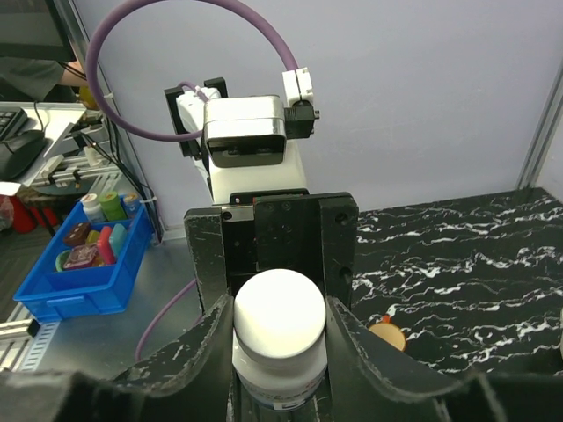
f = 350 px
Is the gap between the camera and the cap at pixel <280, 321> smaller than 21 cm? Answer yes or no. Yes
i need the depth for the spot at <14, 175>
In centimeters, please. Roughly 45.4 cm
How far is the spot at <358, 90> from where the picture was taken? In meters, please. Roughly 0.706 m
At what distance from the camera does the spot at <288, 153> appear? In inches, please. Roughly 8.2 in
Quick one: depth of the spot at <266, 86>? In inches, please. Roughly 26.5 in
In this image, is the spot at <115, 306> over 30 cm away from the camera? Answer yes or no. Yes
